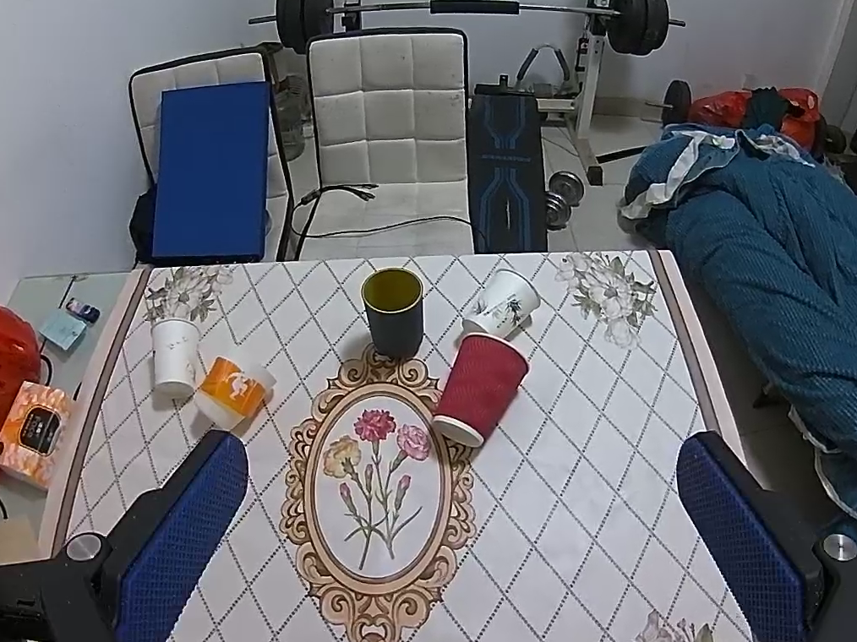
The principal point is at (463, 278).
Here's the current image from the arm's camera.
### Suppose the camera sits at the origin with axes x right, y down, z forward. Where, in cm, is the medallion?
(-9.2, 20.7, 54.3)

